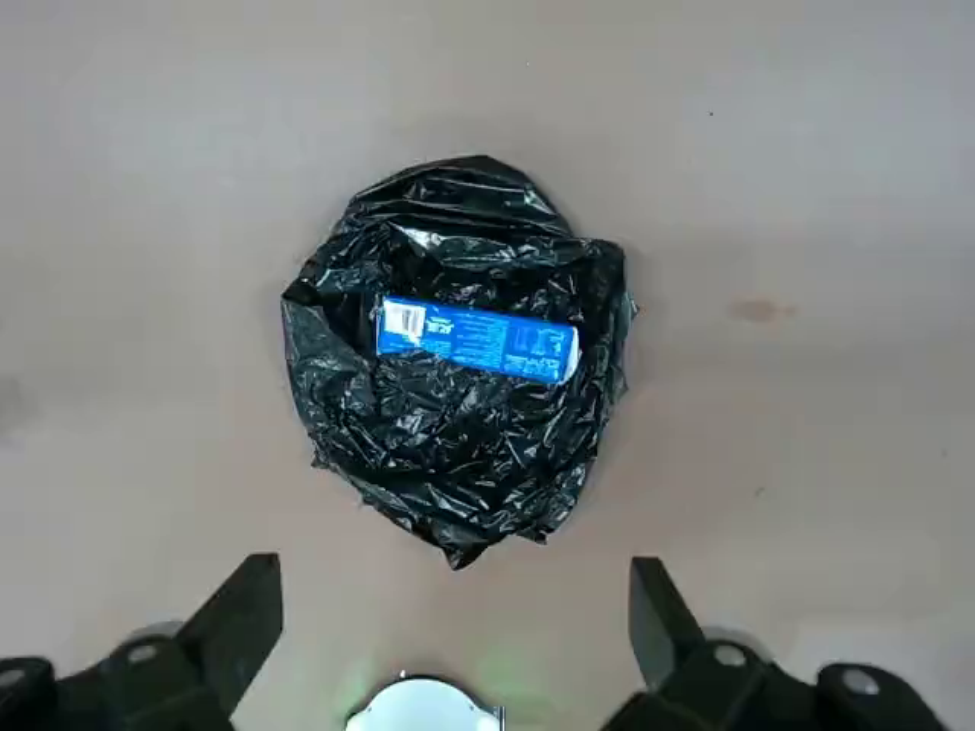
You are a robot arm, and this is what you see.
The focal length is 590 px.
### What distance along the pointing axis separates the jaws from the blue pack? Round it. Tell me briefly.
38 centimetres ahead.

### Which way, up or down in its own camera frame, should the end effector shift to point directly at the blue pack? Tell me briefly.
Head up to aim at the blue pack.

